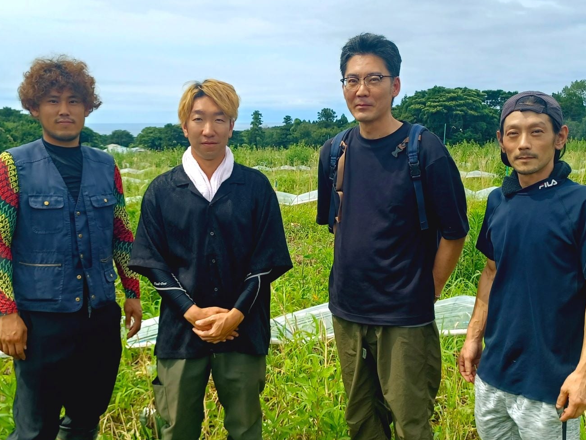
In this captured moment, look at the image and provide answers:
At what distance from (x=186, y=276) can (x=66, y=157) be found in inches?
26.3

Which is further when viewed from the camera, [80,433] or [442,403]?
[442,403]

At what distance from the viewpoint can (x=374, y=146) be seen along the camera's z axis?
2.38 meters

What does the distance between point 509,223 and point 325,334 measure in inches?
73.8

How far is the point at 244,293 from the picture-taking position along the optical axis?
233cm

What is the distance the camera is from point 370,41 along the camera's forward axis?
2366 millimetres

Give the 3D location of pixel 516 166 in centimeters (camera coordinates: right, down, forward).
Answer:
(75, -18, 203)

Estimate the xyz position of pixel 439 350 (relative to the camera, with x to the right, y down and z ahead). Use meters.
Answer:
(0.58, 0.52, 2.39)

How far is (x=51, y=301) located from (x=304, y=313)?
2.01m

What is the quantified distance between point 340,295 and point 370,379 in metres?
0.38

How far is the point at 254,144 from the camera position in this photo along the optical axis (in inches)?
676

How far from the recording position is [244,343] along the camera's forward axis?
237cm

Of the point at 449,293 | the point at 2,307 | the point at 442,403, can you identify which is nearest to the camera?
the point at 2,307

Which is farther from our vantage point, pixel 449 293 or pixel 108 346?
pixel 449 293

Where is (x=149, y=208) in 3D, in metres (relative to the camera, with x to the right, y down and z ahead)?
(-0.56, -0.04, 2.37)

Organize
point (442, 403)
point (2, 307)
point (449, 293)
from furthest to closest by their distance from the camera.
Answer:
point (449, 293) > point (442, 403) > point (2, 307)

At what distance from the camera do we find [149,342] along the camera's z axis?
368cm

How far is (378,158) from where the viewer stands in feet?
7.74

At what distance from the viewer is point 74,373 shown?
2.34 metres

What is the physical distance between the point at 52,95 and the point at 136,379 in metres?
1.76

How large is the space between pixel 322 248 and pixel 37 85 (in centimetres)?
406

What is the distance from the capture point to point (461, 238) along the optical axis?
2326 millimetres
